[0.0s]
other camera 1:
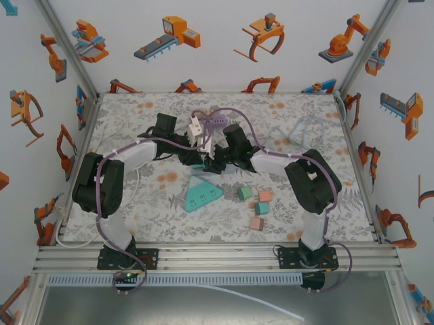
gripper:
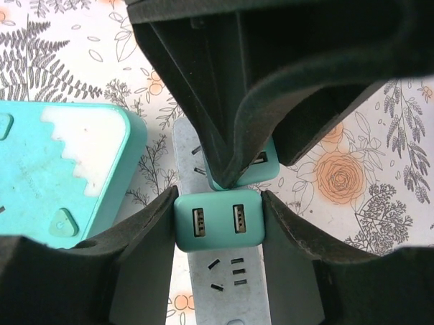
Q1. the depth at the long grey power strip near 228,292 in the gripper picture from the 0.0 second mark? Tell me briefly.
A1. Estimated at 0.153 meters.

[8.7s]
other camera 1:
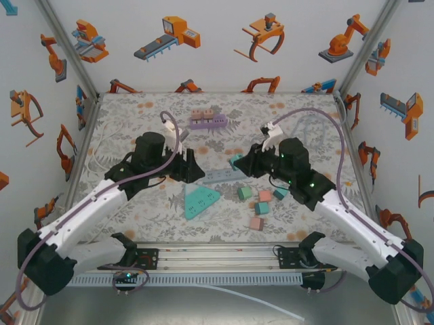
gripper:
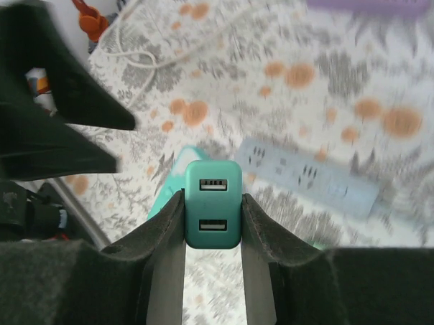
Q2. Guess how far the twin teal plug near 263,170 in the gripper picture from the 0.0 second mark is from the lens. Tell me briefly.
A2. About 0.137 meters from the camera.

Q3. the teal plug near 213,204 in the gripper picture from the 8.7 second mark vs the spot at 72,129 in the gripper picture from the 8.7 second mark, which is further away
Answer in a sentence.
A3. The spot at 72,129 in the gripper picture from the 8.7 second mark lies farther out.

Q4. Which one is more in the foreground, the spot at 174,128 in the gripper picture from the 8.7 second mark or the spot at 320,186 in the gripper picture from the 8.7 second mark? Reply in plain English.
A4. The spot at 320,186 in the gripper picture from the 8.7 second mark, by the look of it.

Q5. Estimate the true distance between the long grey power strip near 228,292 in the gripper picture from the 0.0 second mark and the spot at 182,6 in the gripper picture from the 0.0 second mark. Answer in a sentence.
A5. My estimate is 0.140 meters.

